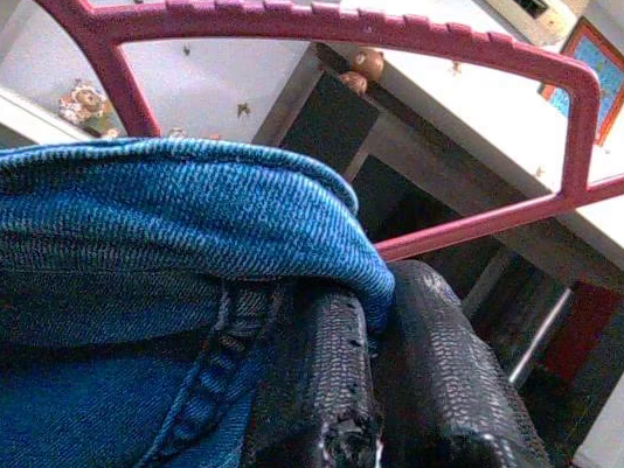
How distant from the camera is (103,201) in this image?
71 millimetres

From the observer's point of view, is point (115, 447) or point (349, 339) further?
point (115, 447)

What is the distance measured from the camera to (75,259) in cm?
7.7

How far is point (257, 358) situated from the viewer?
0.092 m

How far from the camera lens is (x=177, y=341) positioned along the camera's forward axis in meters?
0.093

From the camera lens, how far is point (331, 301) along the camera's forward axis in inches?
2.99

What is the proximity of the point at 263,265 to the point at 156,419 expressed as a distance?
0.044 meters

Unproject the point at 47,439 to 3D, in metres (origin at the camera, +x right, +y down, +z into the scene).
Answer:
(-0.052, 0.040, 0.093)

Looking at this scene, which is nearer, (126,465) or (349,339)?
(349,339)

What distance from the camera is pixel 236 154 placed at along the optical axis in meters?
0.073

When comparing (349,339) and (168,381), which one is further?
(168,381)

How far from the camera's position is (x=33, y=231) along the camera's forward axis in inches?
2.83

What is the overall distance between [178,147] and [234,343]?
1.58 inches

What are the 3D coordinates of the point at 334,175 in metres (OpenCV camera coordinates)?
(0.004, -0.010, 0.081)

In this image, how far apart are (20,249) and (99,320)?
2.2 centimetres

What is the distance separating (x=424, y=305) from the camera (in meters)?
0.076

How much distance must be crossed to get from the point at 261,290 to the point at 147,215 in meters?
0.024

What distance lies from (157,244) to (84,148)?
0.057ft

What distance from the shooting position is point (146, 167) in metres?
0.071

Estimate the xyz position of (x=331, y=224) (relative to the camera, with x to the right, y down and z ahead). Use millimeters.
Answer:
(3, -2, 76)
